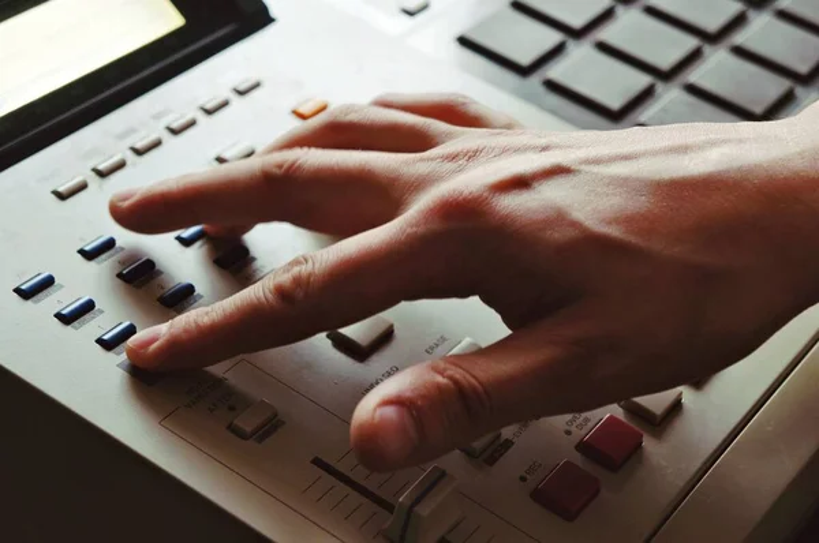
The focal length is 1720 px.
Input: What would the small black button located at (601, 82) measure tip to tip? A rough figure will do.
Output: 1in
